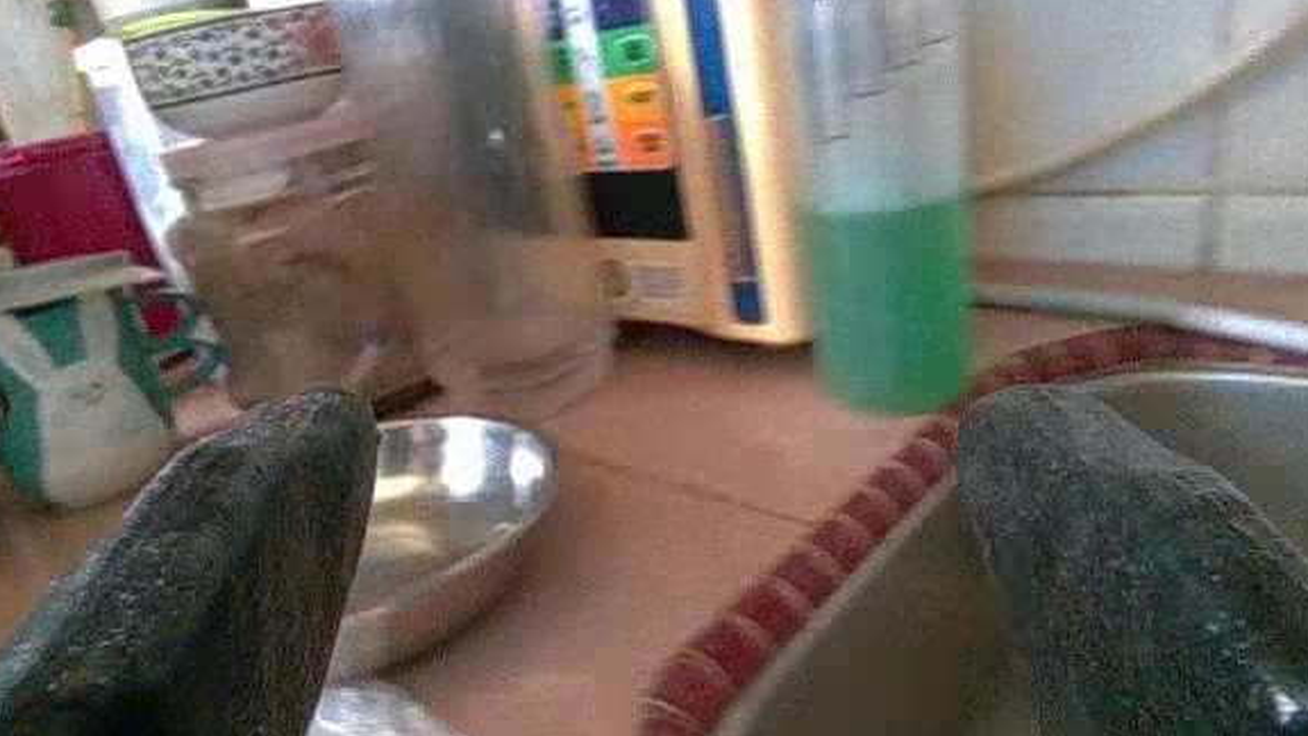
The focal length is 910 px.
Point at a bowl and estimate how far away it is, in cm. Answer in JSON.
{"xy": [248, 69], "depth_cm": 39.3}
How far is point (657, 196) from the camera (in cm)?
39.8
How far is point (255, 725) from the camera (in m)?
0.07
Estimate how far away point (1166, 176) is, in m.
0.42
